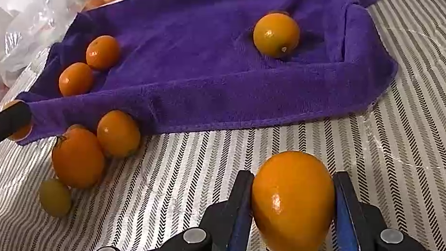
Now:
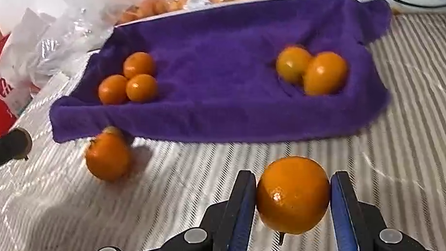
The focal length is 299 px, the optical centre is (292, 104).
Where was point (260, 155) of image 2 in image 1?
[241, 145]
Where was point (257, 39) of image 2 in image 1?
[235, 12]
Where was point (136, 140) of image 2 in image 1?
hidden
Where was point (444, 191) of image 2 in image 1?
out of view
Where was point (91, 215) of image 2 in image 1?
[51, 229]
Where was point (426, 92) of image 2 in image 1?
[438, 59]
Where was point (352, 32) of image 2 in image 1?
out of view
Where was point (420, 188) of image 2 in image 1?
out of view
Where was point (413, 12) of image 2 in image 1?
out of view
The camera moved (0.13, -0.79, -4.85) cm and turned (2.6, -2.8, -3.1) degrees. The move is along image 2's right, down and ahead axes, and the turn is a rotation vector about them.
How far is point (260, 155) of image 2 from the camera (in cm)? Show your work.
Match in image 1: (241, 145)
Lens distortion: small
With the camera's turn undone = (241, 145) rotated by (-2.6, 2.8, 3.1) degrees = (253, 156)
Disparity in x = 253 − 260 = -7 px, too small to triangulate
Depth ≈ 22.7 cm
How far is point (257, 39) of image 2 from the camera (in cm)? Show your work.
Match in image 1: (235, 12)
Lens distortion: too large to triangulate
Depth ≈ 35.5 cm
